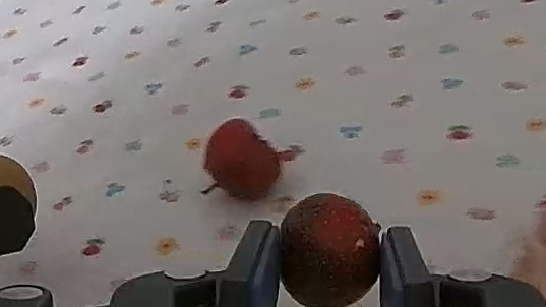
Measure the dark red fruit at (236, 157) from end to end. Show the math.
Physical size ≈ 2.5 cm
Opposite edges: (212, 132), (268, 191)
Size in the image = sqrt((268 - 212)^2 + (191 - 132)^2) = 81 px
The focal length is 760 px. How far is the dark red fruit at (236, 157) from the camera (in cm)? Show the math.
Depth = focal length * physical size / size in the image = 760 * 2.5 / 81 = 23.5 cm
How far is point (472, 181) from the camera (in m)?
0.228
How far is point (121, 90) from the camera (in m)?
0.305
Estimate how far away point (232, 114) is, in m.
0.279
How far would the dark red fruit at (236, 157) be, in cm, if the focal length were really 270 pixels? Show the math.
Depth = focal length * physical size / size in the image = 270 * 2.5 / 81 = 8.3 cm
